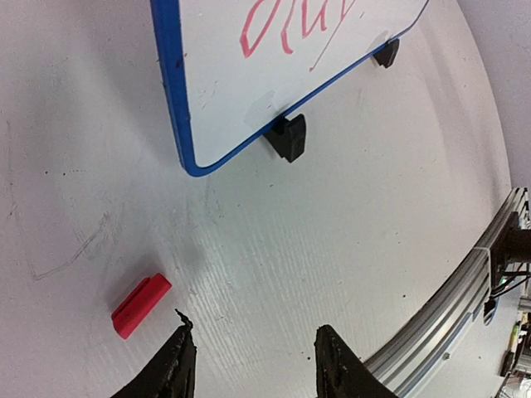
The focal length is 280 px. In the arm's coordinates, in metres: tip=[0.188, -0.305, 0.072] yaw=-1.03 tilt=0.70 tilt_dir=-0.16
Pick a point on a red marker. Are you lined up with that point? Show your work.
Red marker: pixel (152, 289)
Going straight down, the gripper lands at: (200, 290)
Error right in the image: about -0.028 m
Error up in the image: about 0.003 m
Image right, in the arm's axes = (cos(yaw), sin(yaw)) = (cos(-1.03), sin(-1.03)) = (0.515, -0.857)
Image up, in the arm's axes = (-sin(yaw), cos(yaw)) = (0.857, 0.515)
Move = error right * image right + error up * image up = -0.028 * (0.515, -0.857) + 0.003 * (0.857, 0.515) = (-0.012, 0.026) m
Target = tip + move = (0.188, -0.305) + (-0.012, 0.026) = (0.176, -0.279) m
Distance to move = sqrt((-0.012)^2 + 0.026^2) = 0.029 m
Lined up (within 0.02 m)? 0.029 >= 0.02, so no
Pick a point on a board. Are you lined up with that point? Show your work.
Board: pixel (242, 62)
Going straight down, the gripper lands at: (200, 290)
Error right in the image: about -0.010 m (measured in the arm's xy plane; from this camera angle, the point appears right of the landing spot)
Error up in the image: about 0.096 m
Image right, in the arm's axes = (cos(yaw), sin(yaw)) = (cos(-1.03), sin(-1.03)) = (0.515, -0.857)
Image up, in the arm's axes = (-sin(yaw), cos(yaw)) = (0.857, 0.515)
Move = error right * image right + error up * image up = -0.010 * (0.515, -0.857) + 0.096 * (0.857, 0.515) = (0.077, 0.058) m
Target = tip + move = (0.188, -0.305) + (0.077, 0.058) = (0.265, -0.247) m
Distance to move = sqrt(0.077^2 + 0.058^2) = 0.096 m
Lined up (within 0.02 m)? 0.096 >= 0.02, so no
